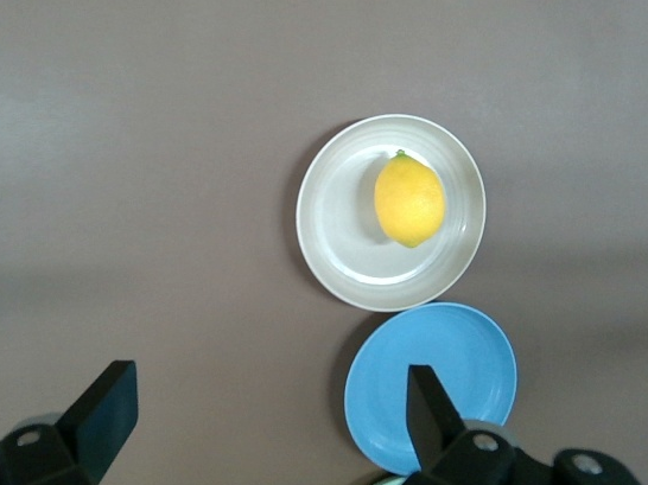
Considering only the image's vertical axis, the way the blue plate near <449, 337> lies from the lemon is down.
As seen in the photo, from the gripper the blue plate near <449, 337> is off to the right.
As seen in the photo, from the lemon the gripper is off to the left.
